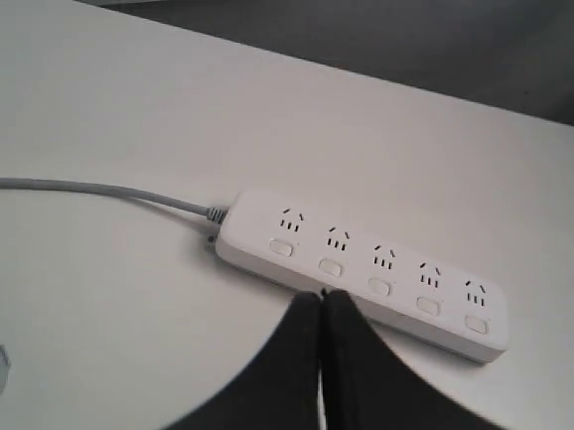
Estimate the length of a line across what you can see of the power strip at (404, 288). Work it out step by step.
True span ≈ 23.8 cm
Endpoints: (226, 217), (508, 330)
Span in pixels = √((508 − 226)² + (330 − 217)²) = 304 px
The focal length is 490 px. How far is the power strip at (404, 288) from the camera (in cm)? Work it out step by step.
Distance from the camera = focal length × true span / span in pixels = 490 × 23.8 / 304 = 38.4 cm
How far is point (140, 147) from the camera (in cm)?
42.8
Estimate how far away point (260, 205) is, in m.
0.39
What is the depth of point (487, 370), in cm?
39.3
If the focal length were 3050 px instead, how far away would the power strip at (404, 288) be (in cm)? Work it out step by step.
Distance from the camera = focal length × true span / span in pixels = 3050 × 23.8 / 304 = 238.8 cm
